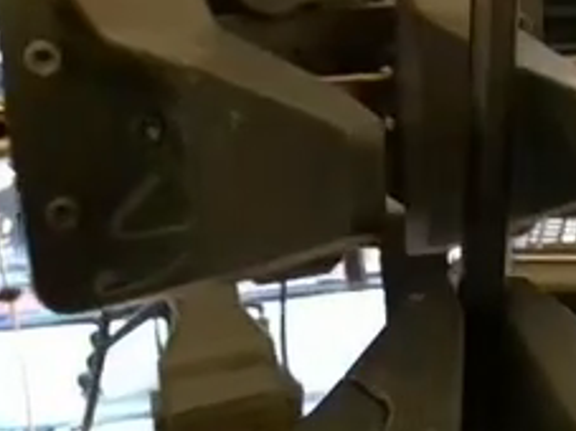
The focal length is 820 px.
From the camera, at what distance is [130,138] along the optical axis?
135mm

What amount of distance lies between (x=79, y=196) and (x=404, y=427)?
0.276 feet

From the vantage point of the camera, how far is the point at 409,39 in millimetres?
142

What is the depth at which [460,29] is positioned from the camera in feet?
0.44

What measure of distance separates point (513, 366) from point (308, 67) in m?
0.10

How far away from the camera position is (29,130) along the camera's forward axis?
0.13 m

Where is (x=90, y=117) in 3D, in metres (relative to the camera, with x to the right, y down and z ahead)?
(-0.031, -0.016, 0.133)

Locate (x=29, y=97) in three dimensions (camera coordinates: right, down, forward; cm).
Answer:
(-3.9, -1.8, 13.2)

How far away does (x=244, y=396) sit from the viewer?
48.0cm

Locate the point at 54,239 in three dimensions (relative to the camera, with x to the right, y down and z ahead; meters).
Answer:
(-0.037, 0.004, 0.137)

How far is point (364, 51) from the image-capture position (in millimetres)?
170

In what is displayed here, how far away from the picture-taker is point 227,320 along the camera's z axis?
1.652 feet

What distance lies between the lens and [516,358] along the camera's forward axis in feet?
0.27

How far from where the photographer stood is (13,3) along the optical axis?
130 millimetres

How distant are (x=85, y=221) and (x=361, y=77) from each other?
59 millimetres
